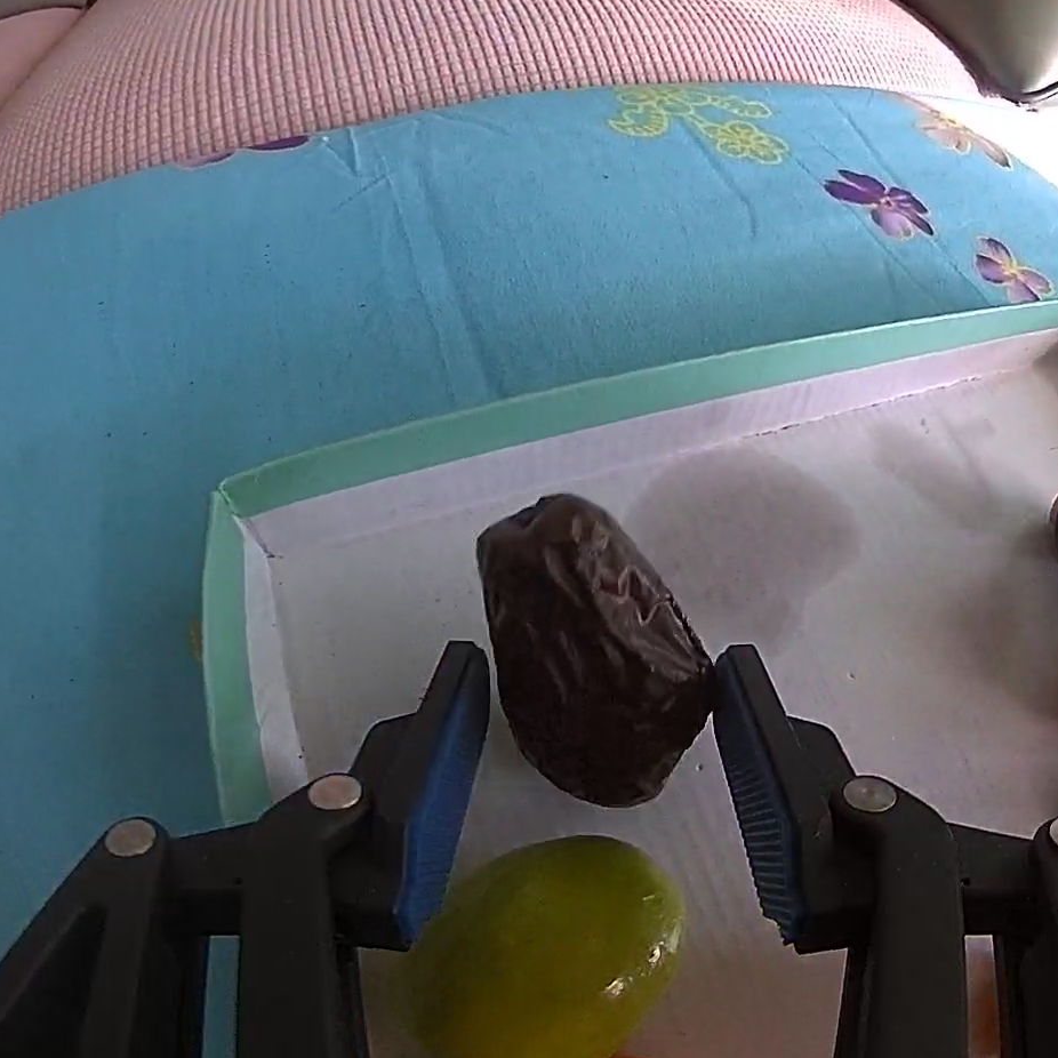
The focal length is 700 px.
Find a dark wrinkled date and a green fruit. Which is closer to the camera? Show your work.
Dark wrinkled date: pixel (596, 658), depth: about 10.2 cm
Green fruit: pixel (539, 962), depth: about 8.1 cm
Comparison: 8.1 < 10.2
Closer: green fruit
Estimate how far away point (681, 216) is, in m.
0.232
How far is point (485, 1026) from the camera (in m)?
0.075
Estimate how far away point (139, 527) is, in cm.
14.9
